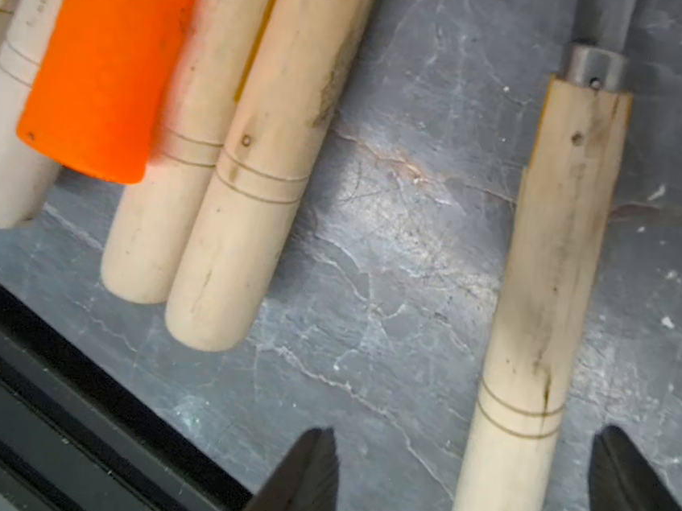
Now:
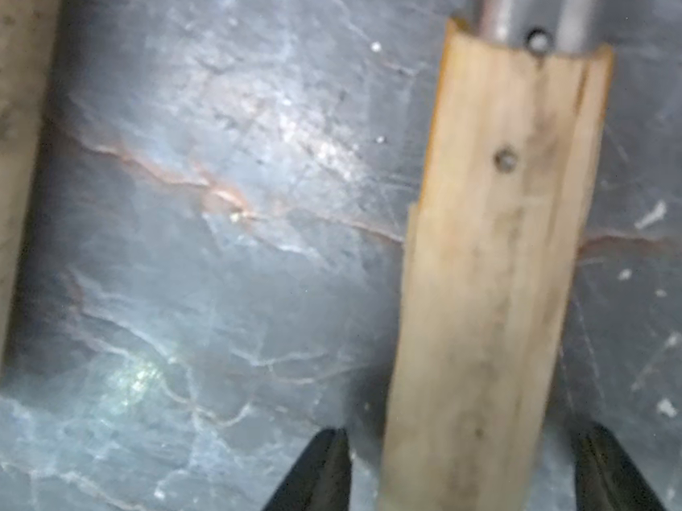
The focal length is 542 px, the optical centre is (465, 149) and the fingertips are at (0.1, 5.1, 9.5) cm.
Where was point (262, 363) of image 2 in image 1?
[416, 275]
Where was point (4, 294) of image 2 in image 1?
[295, 209]
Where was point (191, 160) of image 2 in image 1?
[396, 146]
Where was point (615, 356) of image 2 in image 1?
[634, 283]
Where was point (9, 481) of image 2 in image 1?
[242, 352]
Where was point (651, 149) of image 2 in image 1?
[656, 153]
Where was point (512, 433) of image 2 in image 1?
[572, 295]
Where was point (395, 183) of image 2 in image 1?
[510, 166]
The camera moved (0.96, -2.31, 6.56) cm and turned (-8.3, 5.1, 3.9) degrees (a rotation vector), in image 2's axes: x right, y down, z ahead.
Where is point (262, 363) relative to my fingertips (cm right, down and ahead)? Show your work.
Same point in image 1: (416, 275)
Lens distortion: small
With the camera's turn undone = (416, 275) rotated by (8.3, -5.1, -3.9) degrees = (374, 200)
Parallax in y = 200 - 363 = -163 px
Pixels from centre = 200 - 149 = 51 px
Depth = (focal length · move down - pixels from centre · move ahead) / parallax = (542 · (-2.31) - 51 · 6.56) / (-163) = (-1252.02 - 334.56) / (-163) = -1586.58 / (-163) = 9.7 cm
Right of the camera ≈ -3.6 cm
Down from the camera ≈ 3.6 cm
Offset = (right, down, depth) - fingertips = (-3.6, 3.6, 9.7) - (0.1, 5.1, 9.5) = (-3.7, -1.5, 0.2) cm
Between the fingers? maybe
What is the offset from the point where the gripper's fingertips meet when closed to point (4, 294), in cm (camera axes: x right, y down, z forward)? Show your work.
Same point in image 1: (295, 209)
Lens distortion: small
With the camera's turn undone = (295, 209) rotated by (8.3, -5.1, -3.9) degrees = (244, 144)
Parallax in x = 244 - 4 = 240 px
Pixels from centre = 244 - 465 = -221 px
Depth = (focal length · move right - pixels from centre · move ahead) / parallax = (542 · 0.96 - (-221) · 6.56) / 240 = (520.32 - (-1449.76)) / 240 = 1970.08 / 240 = 8.2 cm
Right of the camera = (x - centre x) · depth / focal length = (4 - 465) · 8.2 / 542 = -7.0 cm
Down from the camera = (y - centre y) · depth / focal length = (294 - 149) · 8.2 / 542 = 2.2 cm
Offset = (right, down, depth) - fingertips = (-7.0, 2.2, 8.2) - (0.1, 5.1, 9.5) = (-7.1, -2.9, -1.3) cm
Between the fingers? no
